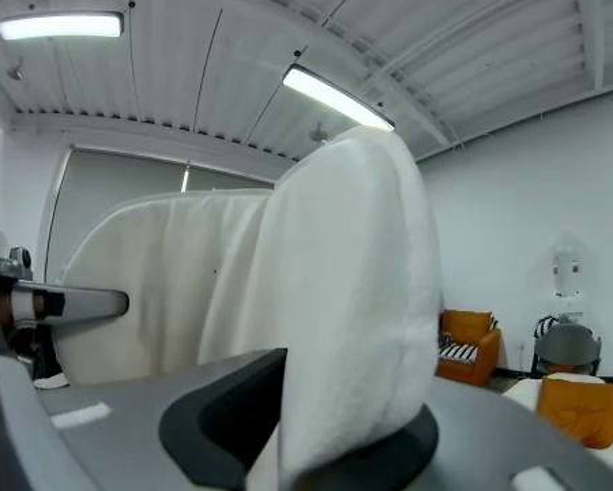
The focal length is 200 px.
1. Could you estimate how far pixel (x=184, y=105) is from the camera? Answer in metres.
1.88 metres
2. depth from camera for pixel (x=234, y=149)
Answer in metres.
2.70 metres
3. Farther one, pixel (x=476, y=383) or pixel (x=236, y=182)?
Pixel (x=236, y=182)
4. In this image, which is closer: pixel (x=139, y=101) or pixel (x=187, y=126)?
Pixel (x=139, y=101)
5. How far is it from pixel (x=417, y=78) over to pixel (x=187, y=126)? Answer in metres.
2.70 metres
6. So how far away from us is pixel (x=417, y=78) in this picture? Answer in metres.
1.49 metres
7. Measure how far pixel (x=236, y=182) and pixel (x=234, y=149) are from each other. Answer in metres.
0.48 metres
